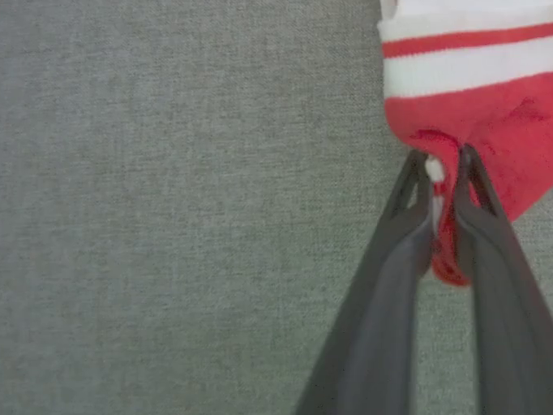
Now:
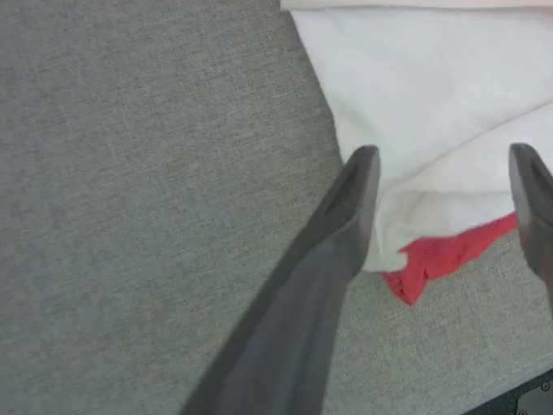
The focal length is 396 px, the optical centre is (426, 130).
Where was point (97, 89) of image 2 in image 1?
[179, 204]
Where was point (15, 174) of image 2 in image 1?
[77, 271]
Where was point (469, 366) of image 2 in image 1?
out of view
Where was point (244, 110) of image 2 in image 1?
[320, 267]
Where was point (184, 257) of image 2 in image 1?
out of view
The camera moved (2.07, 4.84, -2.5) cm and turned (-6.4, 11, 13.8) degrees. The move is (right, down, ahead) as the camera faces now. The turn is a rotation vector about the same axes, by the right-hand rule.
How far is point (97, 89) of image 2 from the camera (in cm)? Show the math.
In image 1: (179, 204)
Lens distortion: too large to triangulate
Depth by eye ~ 14.3 cm
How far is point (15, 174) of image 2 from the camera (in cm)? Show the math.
In image 1: (77, 271)
Lens distortion: too large to triangulate
Depth by eye ~ 13.7 cm
